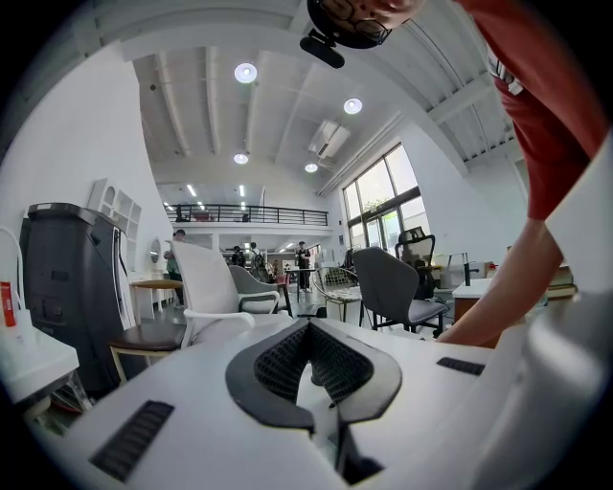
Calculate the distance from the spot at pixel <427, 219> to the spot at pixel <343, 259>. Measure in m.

3.644 m

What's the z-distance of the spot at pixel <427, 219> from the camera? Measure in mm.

2790 mm

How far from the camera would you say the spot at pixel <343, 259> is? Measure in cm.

598.6 cm

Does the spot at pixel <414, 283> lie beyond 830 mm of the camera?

nope

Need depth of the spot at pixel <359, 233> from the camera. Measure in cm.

548.8 cm

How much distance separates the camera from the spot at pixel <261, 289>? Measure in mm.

937 mm

